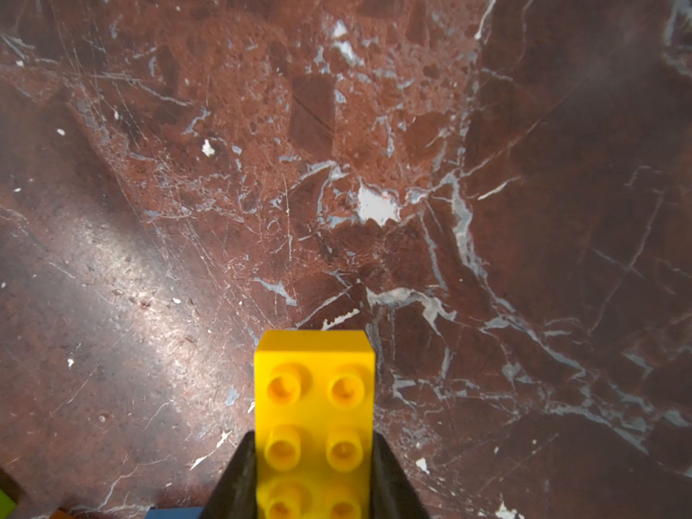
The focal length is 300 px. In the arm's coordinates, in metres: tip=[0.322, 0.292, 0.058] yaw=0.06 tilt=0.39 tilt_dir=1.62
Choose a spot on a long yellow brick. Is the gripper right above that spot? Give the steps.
Long yellow brick: pixel (313, 388)
Spot straight below the gripper: (313, 444)
Error right in the picture ≈ -0.001 m
Error up in the picture ≈ 0.023 m
Picture right, in the arm's axes = (cos(yaw), sin(yaw)) = (cos(0.06), sin(0.06)) = (0.998, 0.060)
Picture up, in the arm's axes = (-sin(yaw), cos(yaw)) = (-0.060, 0.998)
Move = error right × picture right + error up × picture up = -0.001 × (0.998, 0.060) + 0.023 × (-0.060, 0.998) = (-0.002, 0.023) m
Target = tip + move = (0.322, 0.292) + (-0.002, 0.023) = (0.320, 0.315) m
Length of the move = √((-0.002)² + 0.023²) = 0.023 m
Lined up (within 0.02 m)? 0.023 ≥ 0.02, so no
